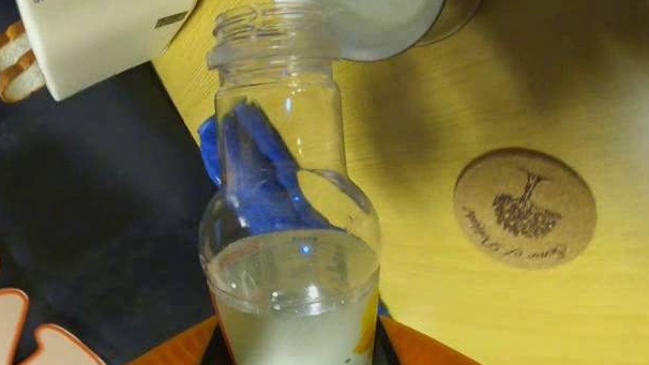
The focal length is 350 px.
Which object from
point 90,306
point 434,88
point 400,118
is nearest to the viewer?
point 434,88

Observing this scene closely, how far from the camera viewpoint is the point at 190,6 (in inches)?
9.82

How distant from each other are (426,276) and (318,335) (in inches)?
8.86

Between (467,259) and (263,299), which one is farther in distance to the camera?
(467,259)

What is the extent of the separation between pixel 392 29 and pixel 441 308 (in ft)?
0.963

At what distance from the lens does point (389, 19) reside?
0.122 meters

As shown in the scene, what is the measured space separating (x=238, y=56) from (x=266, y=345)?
95 mm

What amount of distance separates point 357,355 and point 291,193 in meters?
0.069

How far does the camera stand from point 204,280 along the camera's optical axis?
455 millimetres

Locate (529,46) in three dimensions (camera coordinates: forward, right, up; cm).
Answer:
(12.5, 9.5, 7.0)

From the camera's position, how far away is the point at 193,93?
385mm

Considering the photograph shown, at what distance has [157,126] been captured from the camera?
446 mm

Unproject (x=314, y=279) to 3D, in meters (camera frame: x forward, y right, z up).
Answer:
(0.088, -0.003, -0.030)

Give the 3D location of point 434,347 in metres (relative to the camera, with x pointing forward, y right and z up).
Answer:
(0.105, 0.040, -0.066)

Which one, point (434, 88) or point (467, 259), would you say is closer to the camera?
point (434, 88)

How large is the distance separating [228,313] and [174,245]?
0.389 meters

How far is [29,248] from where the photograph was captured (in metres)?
0.300

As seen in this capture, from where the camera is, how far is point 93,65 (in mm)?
262

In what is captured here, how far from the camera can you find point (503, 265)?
21.8 cm

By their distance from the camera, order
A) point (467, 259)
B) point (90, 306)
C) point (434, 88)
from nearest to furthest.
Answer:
1. point (434, 88)
2. point (467, 259)
3. point (90, 306)

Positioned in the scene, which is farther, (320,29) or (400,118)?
(400,118)

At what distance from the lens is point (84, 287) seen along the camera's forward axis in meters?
0.340

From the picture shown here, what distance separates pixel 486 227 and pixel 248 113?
0.593 feet
